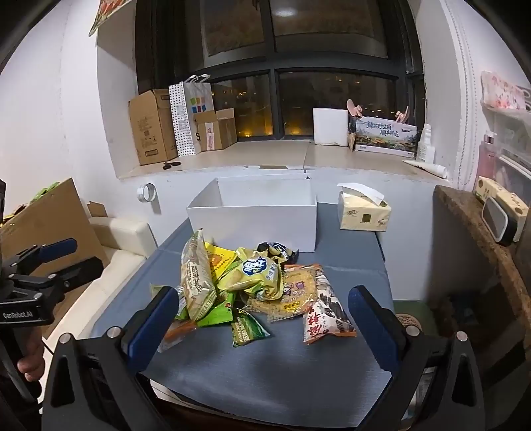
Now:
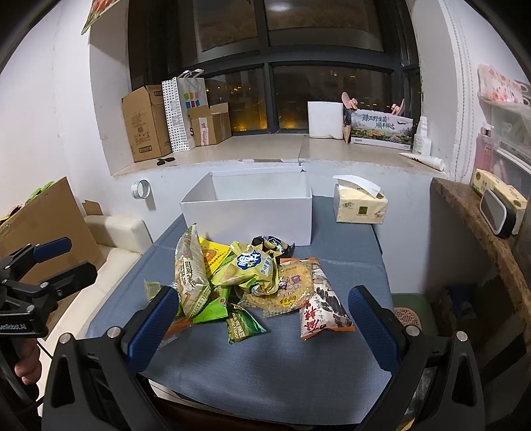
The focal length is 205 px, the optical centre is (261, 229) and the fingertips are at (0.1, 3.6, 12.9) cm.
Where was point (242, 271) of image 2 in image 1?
[248, 276]
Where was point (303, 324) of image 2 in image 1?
[307, 329]
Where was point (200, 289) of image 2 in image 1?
[206, 293]
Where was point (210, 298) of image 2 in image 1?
[215, 302]
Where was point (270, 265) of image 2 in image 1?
[275, 271]
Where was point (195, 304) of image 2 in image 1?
[201, 308]
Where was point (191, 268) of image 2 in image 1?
[197, 273]
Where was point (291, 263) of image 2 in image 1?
[295, 269]
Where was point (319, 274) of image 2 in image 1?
[323, 281]
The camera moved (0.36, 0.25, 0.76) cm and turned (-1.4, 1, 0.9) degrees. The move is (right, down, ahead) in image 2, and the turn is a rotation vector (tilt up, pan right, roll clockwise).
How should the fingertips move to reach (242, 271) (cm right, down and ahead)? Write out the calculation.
Same point in image 1: (248, 276)
Lens distortion: small
Without the rotation = (248, 276) rotated by (1.4, -1, -0.9) degrees = (245, 271)
Parallax in x = 245 - 242 = 3 px, too small to triangulate
Depth ≈ 28.9 cm
Right of the camera = (x - centre x) * depth / focal length = (242 - 261) * 28.9 / 205 = -2.7 cm
Down from the camera = (y - centre y) * depth / focal length = (271 - 229) * 28.9 / 205 = 5.9 cm
From the fingertips = (right, down, depth) - fingertips = (-2.7, 5.9, 28.9) - (0.1, 3.6, 12.9) = (-2.8, 2.3, 16.0) cm
Between the fingers? no
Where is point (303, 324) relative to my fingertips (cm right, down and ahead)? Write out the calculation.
Same point in image 1: (307, 329)
Lens distortion: too large to triangulate
Depth ≈ 26.5 cm
Right of the camera ≈ 6.0 cm
Down from the camera ≈ 13.6 cm
From the fingertips = (right, down, depth) - fingertips = (6.0, 13.6, 26.5) - (0.1, 3.6, 12.9) = (5.9, 10.0, 13.6) cm
Between the fingers? no
